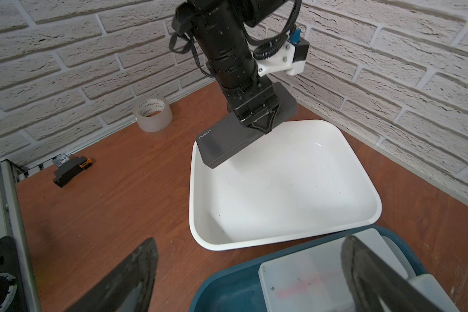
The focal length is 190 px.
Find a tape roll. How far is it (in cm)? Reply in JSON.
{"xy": [153, 122], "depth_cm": 53.3}
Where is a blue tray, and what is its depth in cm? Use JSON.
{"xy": [231, 292], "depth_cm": 31.8}
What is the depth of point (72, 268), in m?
0.338
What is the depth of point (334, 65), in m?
0.534
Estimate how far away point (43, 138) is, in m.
0.503
